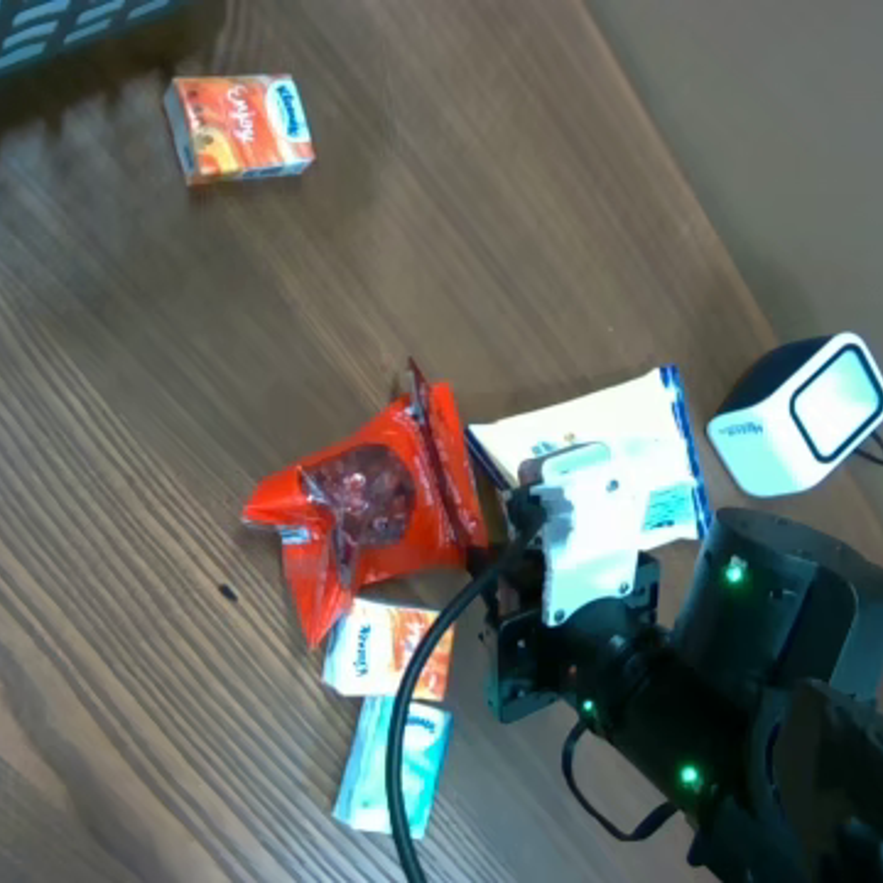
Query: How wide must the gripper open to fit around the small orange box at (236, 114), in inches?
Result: Width-wise, the small orange box at (236, 114) comes in at 3.0 in.
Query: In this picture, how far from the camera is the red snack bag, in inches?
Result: As far as I can tell, the red snack bag is 17.2 in from the camera.
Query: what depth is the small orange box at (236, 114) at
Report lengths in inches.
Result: The estimated depth of the small orange box at (236, 114) from the camera is 17.2 in.
